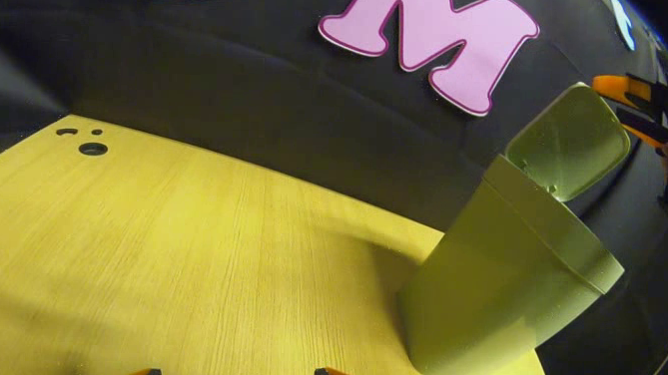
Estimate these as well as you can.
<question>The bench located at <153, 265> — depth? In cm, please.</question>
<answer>31.4 cm.</answer>
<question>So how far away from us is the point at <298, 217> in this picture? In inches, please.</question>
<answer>22.6 in.</answer>
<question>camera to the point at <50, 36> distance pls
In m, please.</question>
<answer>0.369 m.</answer>
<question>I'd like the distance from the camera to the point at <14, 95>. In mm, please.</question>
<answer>395 mm.</answer>
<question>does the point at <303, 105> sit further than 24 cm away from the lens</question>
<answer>Yes.</answer>
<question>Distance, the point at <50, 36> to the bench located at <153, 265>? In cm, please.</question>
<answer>55.4 cm.</answer>
